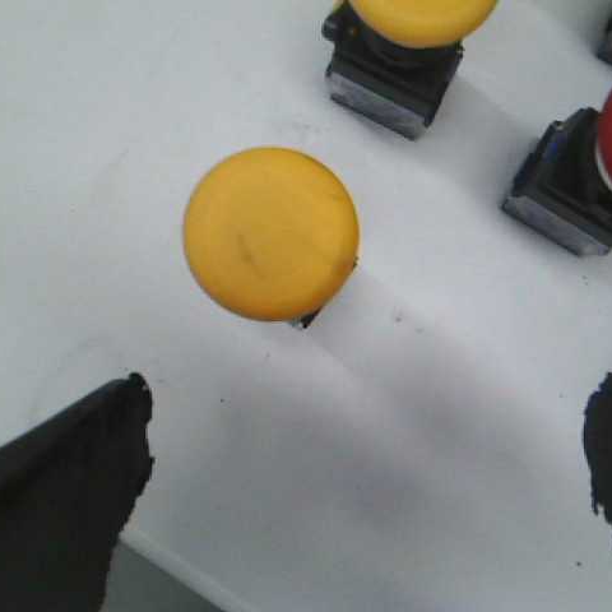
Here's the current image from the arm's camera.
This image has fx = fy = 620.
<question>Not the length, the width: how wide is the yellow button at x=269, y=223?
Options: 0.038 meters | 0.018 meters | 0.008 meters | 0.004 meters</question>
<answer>0.038 meters</answer>
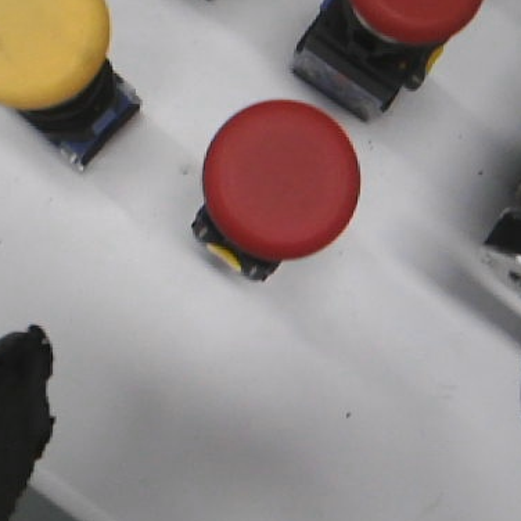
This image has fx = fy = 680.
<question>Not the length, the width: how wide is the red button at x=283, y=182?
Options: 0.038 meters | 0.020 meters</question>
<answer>0.038 meters</answer>
